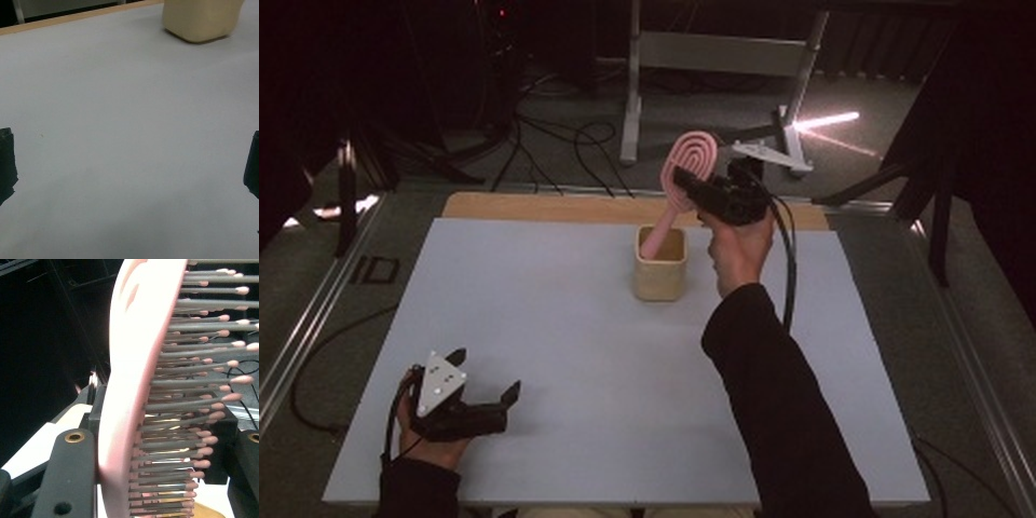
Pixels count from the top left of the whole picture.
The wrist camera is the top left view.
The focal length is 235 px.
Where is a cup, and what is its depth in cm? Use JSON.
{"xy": [202, 20], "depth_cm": 28.7}
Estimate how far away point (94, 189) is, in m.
0.157
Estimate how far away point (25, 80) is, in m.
0.261
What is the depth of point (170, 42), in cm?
32.0
